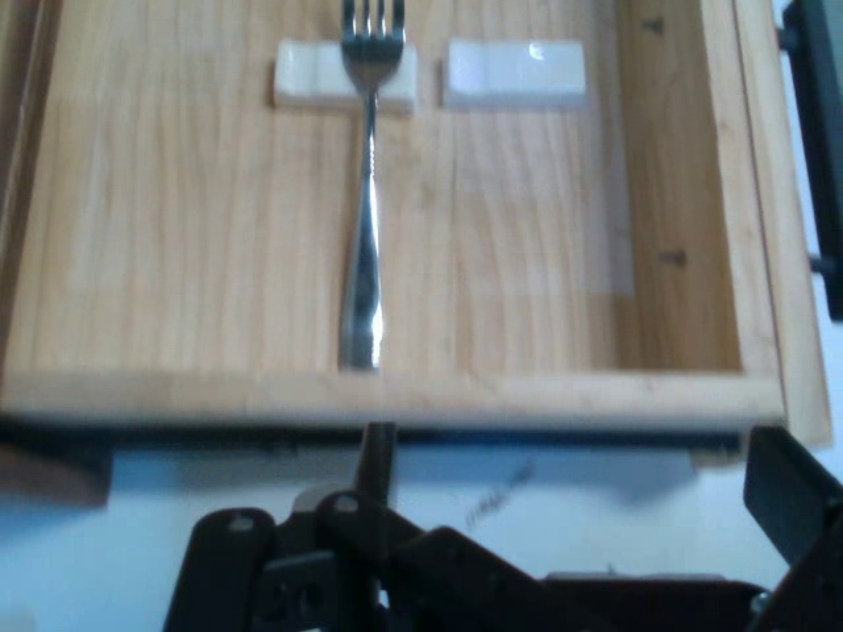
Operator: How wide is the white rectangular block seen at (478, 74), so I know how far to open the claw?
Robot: 1.3 inches
